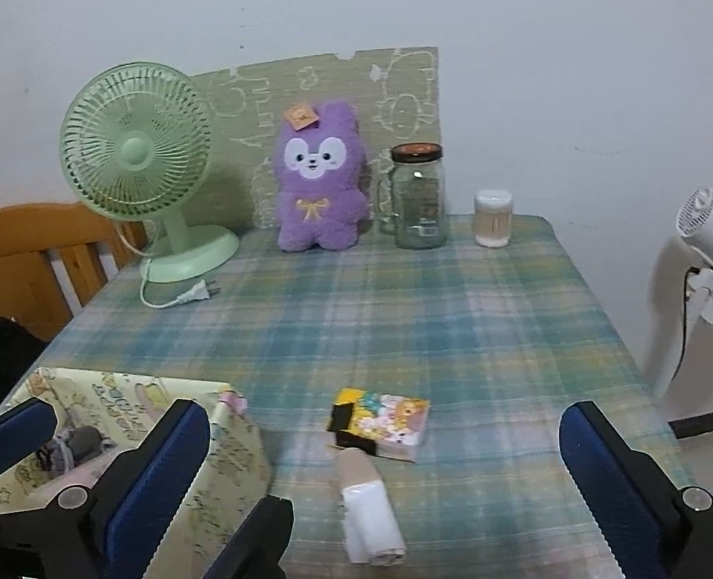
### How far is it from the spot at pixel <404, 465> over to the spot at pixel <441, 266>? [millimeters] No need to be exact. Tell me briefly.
It's about 321 mm.

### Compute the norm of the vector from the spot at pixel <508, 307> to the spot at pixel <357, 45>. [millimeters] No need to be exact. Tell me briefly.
452 mm or so.

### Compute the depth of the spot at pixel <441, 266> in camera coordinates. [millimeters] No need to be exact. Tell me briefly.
The camera is 584 mm from the spot at pixel <441, 266>.

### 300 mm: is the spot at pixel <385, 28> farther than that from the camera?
yes

